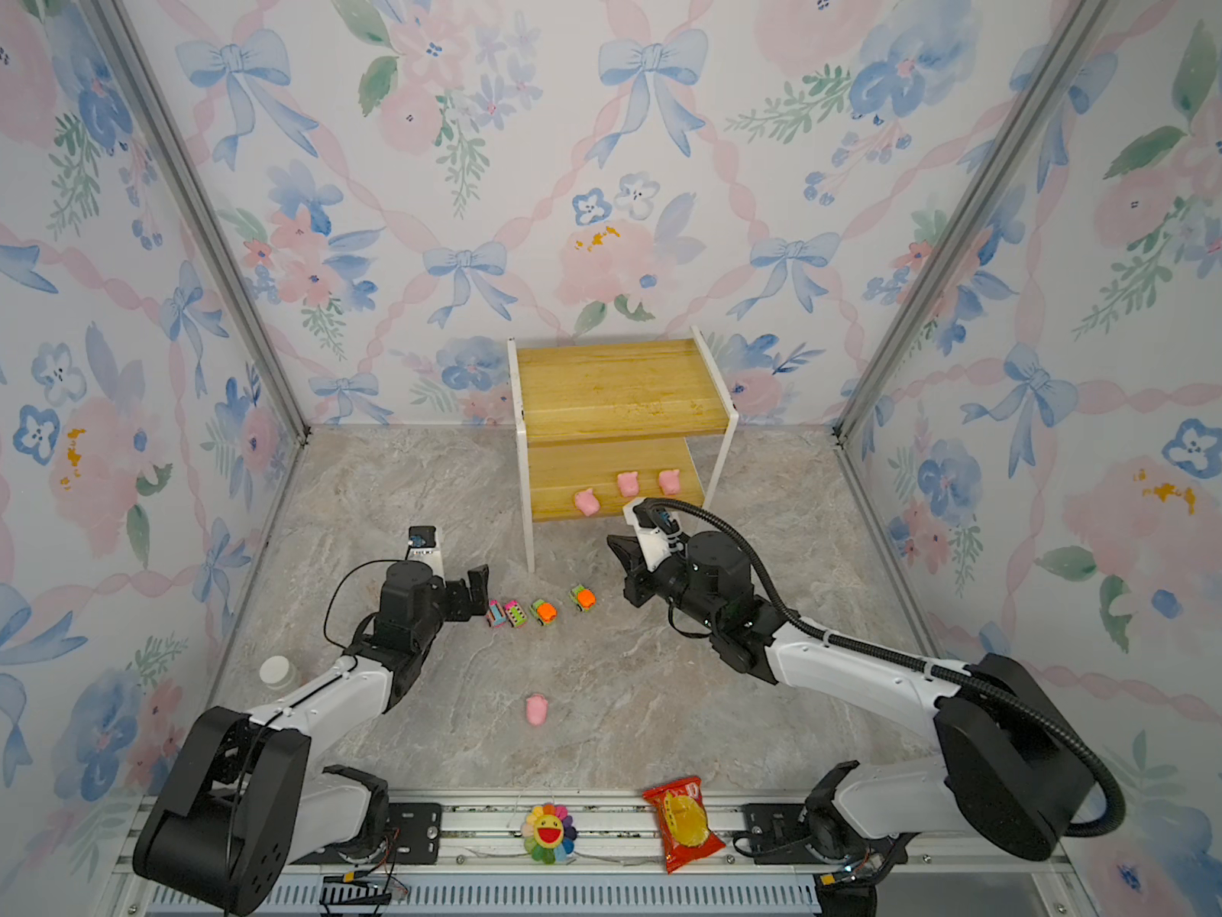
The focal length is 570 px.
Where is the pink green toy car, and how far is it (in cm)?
(517, 617), 92.2 cm
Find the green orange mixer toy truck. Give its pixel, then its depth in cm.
(545, 612), 93.0 cm
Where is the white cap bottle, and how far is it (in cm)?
(275, 672), 81.7 cm
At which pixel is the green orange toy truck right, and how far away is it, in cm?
(584, 598), 94.8 cm
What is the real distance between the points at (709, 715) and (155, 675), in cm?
80.3
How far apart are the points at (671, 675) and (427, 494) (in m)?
0.559
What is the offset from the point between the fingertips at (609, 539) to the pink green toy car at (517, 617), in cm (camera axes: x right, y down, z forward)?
-13.9, 13.3, 8.8
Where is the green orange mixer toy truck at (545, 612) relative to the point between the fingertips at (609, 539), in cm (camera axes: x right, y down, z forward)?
-9.3, 12.7, 9.6
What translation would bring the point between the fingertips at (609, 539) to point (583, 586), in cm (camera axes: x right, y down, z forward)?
-2.8, 9.2, 14.1
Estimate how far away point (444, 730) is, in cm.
84.2
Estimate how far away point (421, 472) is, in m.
1.156
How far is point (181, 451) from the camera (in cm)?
86.0
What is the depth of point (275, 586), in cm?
99.4
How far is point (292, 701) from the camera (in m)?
0.510
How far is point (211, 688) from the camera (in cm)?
93.2
